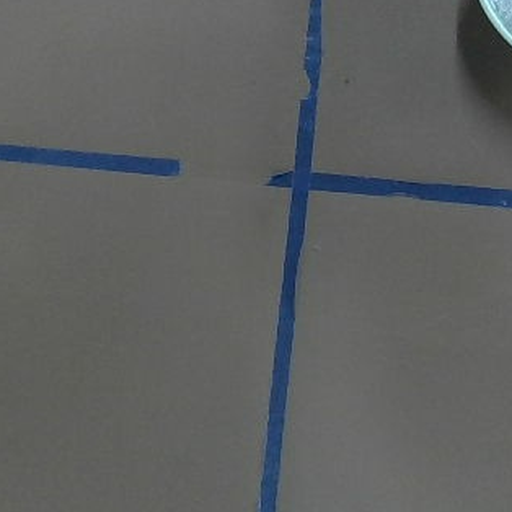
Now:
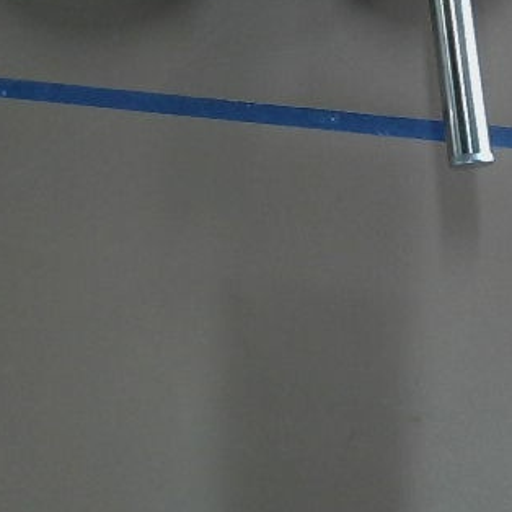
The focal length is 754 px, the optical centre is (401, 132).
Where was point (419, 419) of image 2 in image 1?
out of view
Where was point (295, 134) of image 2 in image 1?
out of view
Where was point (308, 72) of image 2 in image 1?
out of view
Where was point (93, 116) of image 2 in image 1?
out of view
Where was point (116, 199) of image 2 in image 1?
out of view
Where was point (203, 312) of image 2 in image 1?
out of view
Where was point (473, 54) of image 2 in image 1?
out of view
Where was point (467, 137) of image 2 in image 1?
out of view
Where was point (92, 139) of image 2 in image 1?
out of view
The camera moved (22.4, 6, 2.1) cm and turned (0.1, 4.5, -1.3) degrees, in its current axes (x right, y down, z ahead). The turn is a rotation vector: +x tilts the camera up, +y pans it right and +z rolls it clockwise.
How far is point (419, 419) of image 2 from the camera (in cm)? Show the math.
In image 1: out of view, so can't triangulate
Depth ≈ 36.0 cm
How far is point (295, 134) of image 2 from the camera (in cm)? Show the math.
In image 1: out of view, so can't triangulate
Depth ≈ 37.3 cm
